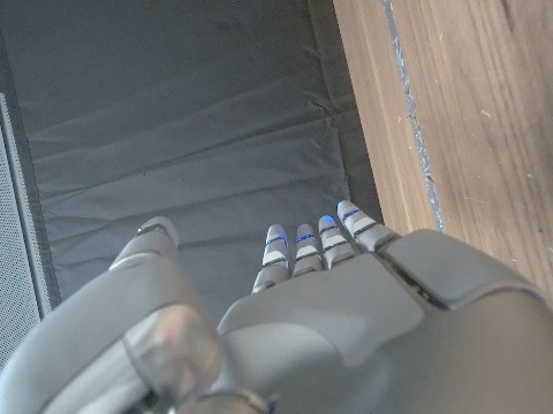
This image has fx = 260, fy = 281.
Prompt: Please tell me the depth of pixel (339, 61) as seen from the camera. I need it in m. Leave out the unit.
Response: 0.528

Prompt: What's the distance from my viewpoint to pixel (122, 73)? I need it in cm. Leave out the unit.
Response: 64.5

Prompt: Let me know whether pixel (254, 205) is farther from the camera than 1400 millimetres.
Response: no

